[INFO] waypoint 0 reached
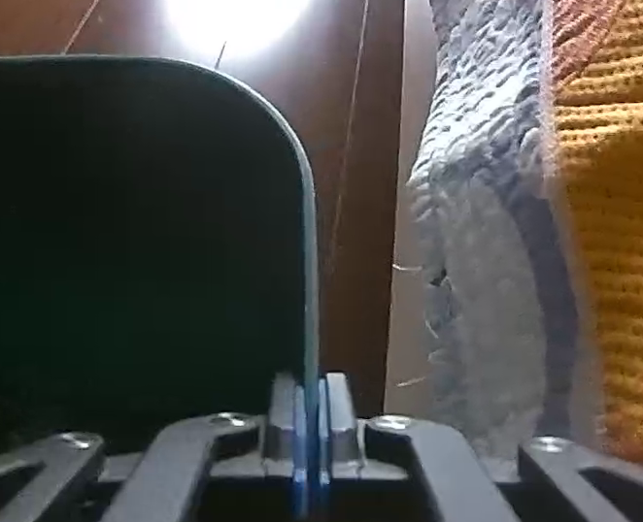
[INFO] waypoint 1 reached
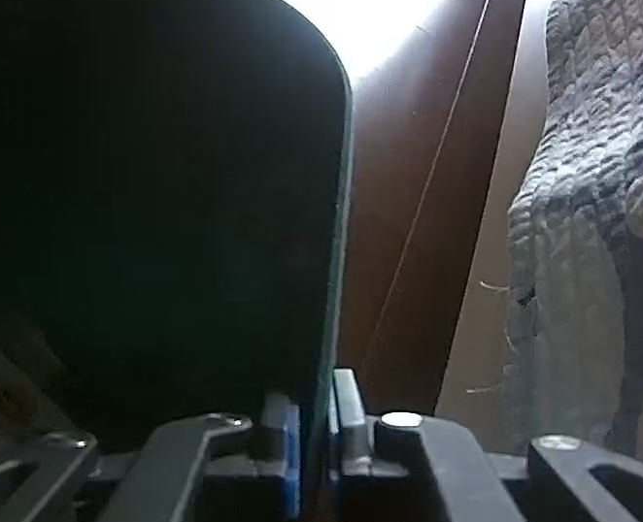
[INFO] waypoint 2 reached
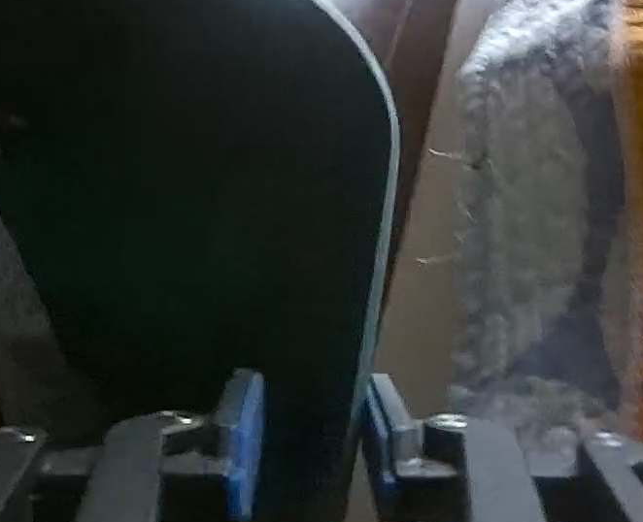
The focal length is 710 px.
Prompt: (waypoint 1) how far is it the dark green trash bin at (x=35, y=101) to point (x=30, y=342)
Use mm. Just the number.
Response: 86

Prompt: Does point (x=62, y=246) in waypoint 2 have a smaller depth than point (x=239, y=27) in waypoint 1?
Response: No.

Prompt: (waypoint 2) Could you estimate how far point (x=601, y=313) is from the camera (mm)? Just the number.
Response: 185

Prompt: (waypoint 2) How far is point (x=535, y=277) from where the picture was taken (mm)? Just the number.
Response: 218

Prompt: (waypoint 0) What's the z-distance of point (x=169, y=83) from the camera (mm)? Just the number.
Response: 178

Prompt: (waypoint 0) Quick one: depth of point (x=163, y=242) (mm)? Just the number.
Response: 200

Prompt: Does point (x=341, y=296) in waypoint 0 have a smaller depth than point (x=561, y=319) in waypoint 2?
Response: No.

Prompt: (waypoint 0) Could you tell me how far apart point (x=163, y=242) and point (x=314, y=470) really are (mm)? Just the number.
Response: 111

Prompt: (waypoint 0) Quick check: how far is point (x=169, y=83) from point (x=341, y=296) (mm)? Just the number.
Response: 402

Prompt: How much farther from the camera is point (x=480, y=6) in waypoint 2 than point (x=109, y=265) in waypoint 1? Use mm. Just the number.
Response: 186

